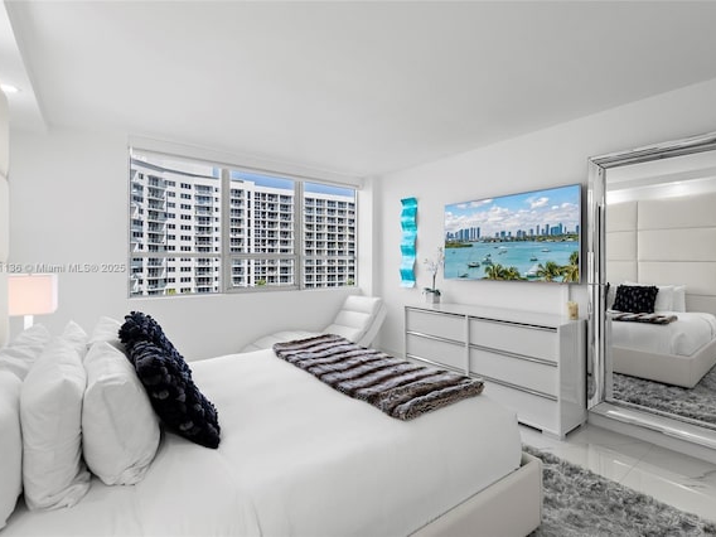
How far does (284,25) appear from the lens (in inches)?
79.5

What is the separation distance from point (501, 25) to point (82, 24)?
217 cm

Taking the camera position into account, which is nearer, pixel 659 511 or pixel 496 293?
pixel 659 511

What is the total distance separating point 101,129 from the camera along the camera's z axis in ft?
11.7

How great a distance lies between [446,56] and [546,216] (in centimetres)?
178

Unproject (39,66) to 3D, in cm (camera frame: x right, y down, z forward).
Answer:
(-197, -125, 243)

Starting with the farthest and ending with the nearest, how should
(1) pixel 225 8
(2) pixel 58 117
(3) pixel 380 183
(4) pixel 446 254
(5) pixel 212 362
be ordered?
(3) pixel 380 183 > (4) pixel 446 254 > (2) pixel 58 117 > (5) pixel 212 362 > (1) pixel 225 8

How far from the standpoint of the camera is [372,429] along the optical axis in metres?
1.58

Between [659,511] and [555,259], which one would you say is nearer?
[659,511]

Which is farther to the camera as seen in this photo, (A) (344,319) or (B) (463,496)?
(A) (344,319)

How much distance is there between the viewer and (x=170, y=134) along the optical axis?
368 cm

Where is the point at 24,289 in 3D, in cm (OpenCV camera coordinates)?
(-212, 13, 251)

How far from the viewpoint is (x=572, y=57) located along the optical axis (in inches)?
88.8

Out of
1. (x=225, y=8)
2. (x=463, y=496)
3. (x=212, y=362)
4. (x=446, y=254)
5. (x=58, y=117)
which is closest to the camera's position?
(x=463, y=496)

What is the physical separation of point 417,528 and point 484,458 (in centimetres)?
44

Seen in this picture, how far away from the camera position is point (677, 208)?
262 centimetres

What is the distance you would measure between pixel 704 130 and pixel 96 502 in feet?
12.3

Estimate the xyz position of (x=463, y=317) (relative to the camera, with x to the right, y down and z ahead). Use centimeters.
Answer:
(99, 46, 360)

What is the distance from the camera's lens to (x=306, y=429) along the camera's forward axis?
1604 millimetres

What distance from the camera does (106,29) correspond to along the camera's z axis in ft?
6.79

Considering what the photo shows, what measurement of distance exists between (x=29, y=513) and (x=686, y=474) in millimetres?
3301

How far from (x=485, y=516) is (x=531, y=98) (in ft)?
8.86

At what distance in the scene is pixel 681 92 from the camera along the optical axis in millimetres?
2618
